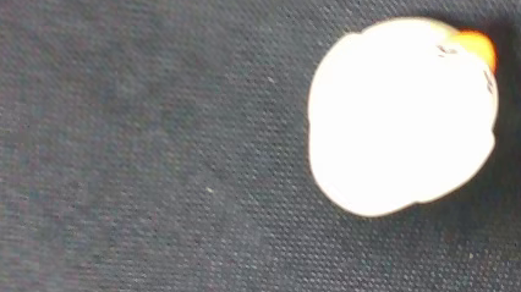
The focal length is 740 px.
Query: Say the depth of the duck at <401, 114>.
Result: Approximately 159 mm.
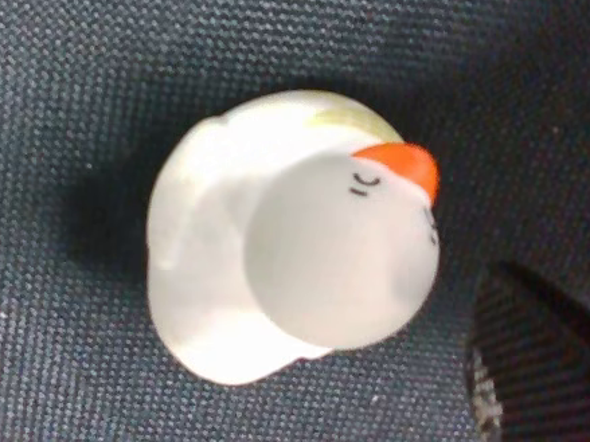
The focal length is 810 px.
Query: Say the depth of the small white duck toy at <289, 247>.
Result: Approximately 112 mm.
